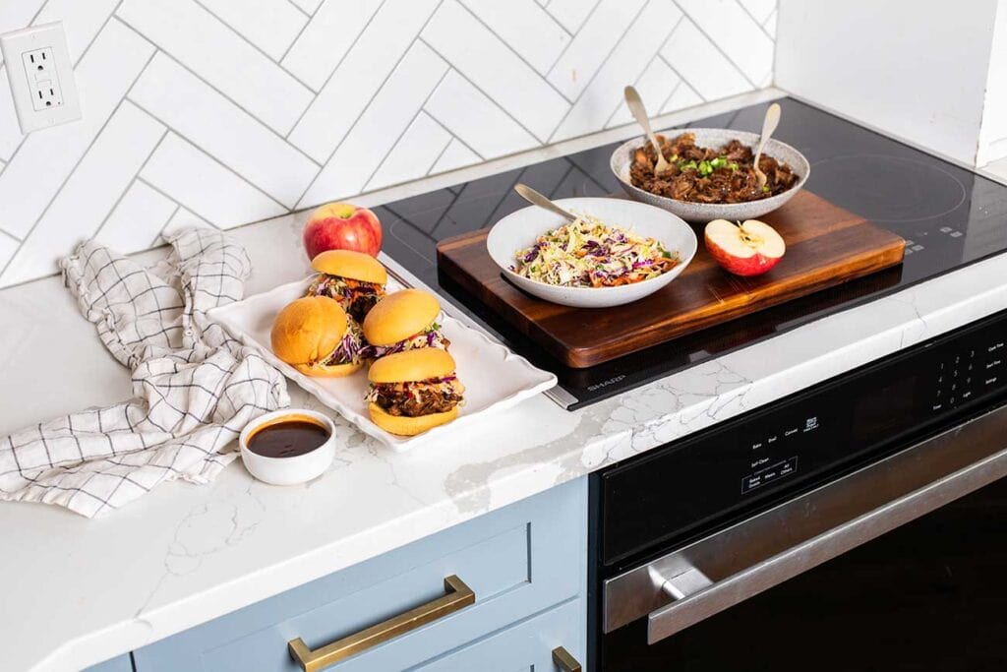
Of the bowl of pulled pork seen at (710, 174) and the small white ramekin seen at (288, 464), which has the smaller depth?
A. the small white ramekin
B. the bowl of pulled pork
A
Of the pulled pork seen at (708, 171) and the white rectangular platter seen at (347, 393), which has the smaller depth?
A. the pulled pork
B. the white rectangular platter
B
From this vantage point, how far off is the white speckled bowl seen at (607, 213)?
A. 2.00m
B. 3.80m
A
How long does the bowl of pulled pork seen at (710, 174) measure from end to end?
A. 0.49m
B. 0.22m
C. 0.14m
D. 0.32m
B
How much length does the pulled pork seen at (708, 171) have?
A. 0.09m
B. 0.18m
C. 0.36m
B
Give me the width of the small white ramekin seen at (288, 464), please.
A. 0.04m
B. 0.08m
B
